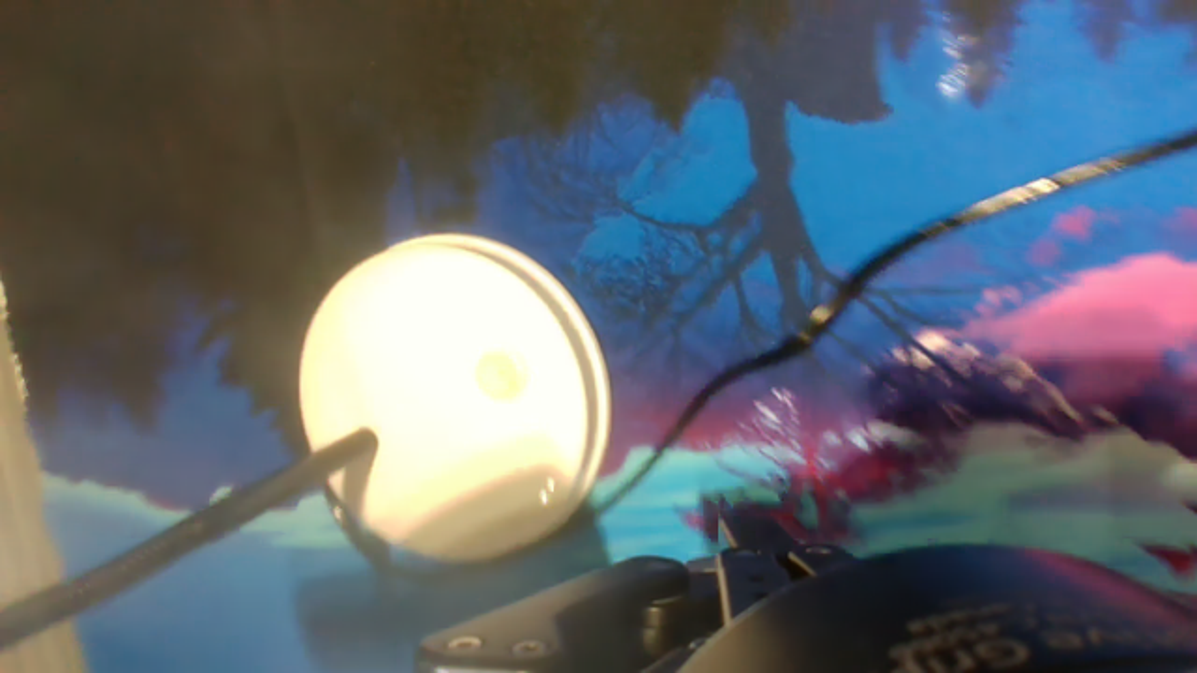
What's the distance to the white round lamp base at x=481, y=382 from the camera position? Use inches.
13.4 in
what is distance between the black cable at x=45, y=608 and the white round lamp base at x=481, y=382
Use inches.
6.3 in
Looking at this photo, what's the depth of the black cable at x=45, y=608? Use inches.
9.0 in
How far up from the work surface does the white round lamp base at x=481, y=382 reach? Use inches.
1.2 in
